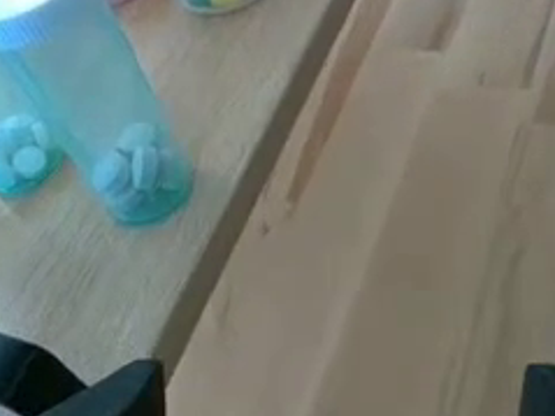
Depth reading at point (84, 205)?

~18.7 cm

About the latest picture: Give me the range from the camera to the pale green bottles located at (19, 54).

~13.8 cm

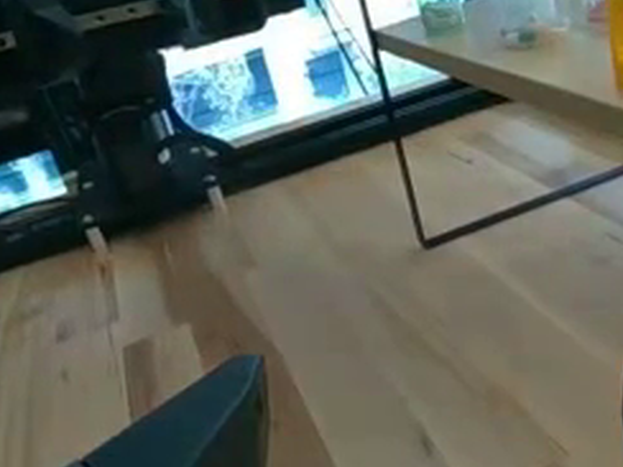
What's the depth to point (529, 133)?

~68.5 cm

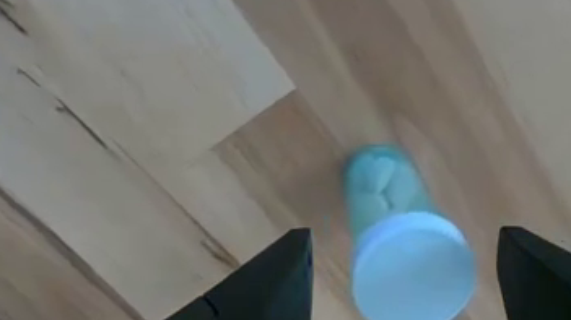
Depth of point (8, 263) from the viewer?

~17.7 cm

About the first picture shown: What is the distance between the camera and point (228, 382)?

~31.5 cm

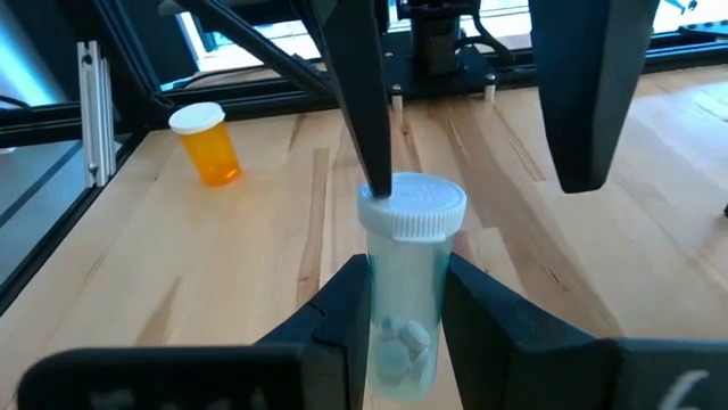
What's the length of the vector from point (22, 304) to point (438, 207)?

~32.2 cm

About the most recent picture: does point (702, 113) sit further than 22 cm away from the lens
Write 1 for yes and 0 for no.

1

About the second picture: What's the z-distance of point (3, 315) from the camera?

~62.5 cm

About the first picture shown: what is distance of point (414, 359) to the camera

~29.9 cm

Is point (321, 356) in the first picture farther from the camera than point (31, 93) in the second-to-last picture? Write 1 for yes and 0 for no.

1

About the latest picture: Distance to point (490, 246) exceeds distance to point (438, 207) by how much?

~17.2 cm

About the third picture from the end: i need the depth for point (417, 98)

~81.6 cm

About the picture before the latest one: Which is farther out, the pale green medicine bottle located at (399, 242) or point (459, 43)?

point (459, 43)

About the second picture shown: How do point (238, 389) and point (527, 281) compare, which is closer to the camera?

point (238, 389)

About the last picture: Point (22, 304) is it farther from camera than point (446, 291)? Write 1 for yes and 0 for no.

1

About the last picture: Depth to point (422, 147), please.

~36.1 cm

